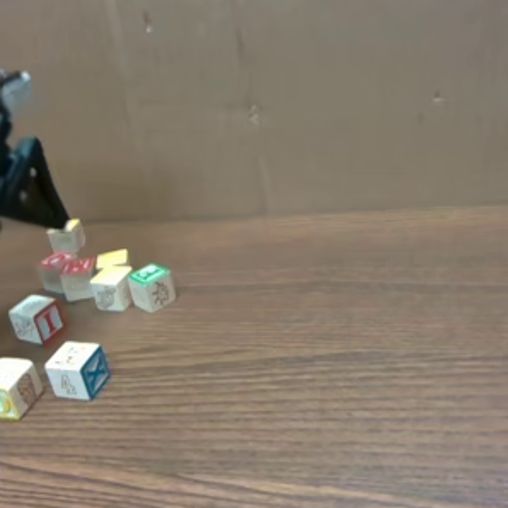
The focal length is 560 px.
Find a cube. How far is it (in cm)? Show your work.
Position in the image: (38, 324)
Edge pixels: (14, 330), (58, 308)
Size in pixels = √((58 - 14)² + (330 - 308)²) = 49 px
True size ≈ 4.2 cm
Distance = focal length · true size / size in pixels = 560 · 4.2 / 49 = 48.0 cm
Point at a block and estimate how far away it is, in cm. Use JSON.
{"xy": [7, 386], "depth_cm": 38.6}
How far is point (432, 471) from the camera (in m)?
0.302
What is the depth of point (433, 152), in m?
0.576
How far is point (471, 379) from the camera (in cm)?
36.0
